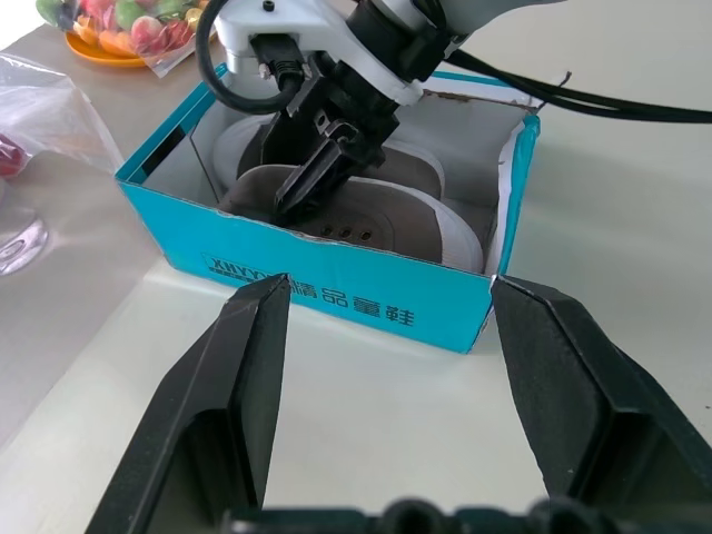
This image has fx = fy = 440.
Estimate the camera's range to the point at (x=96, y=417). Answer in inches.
9.4 inches
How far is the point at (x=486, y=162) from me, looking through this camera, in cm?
27.4 centimetres
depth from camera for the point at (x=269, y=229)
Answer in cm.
20.9 centimetres
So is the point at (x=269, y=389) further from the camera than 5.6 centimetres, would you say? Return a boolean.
true
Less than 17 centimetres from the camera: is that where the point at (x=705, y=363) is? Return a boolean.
false
